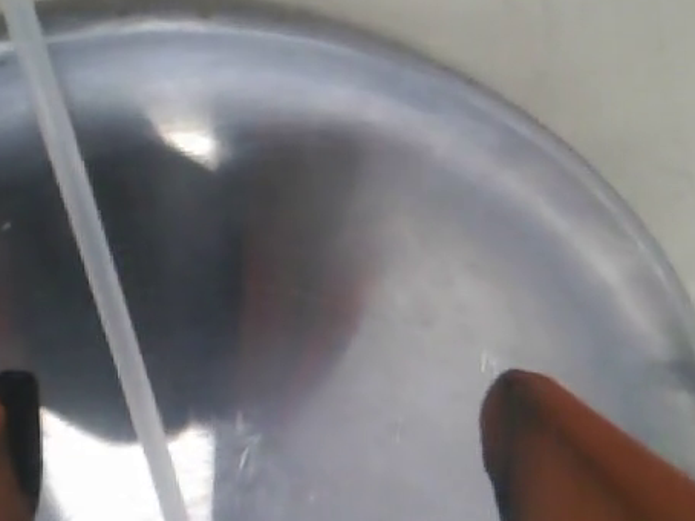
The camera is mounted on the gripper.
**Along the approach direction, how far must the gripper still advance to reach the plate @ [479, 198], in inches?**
1.8 in along the approach axis.

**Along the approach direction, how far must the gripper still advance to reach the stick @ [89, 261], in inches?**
1.2 in along the approach axis.

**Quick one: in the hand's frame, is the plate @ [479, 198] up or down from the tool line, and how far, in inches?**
It's 0.9 in up.

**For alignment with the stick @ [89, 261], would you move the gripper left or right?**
That's left.

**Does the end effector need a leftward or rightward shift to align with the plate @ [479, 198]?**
Confirmed: right.

